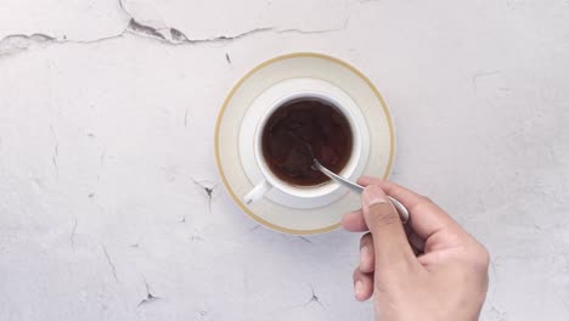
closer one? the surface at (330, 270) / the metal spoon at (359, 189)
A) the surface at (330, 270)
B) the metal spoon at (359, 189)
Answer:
B
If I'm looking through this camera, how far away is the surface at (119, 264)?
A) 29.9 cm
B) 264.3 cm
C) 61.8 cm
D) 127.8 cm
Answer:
C
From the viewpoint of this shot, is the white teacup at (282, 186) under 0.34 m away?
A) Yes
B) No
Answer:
B
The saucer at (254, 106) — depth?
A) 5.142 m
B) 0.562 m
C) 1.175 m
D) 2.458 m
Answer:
B
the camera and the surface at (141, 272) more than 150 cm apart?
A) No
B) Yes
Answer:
A
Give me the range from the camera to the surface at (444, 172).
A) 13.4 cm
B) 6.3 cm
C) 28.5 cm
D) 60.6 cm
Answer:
D
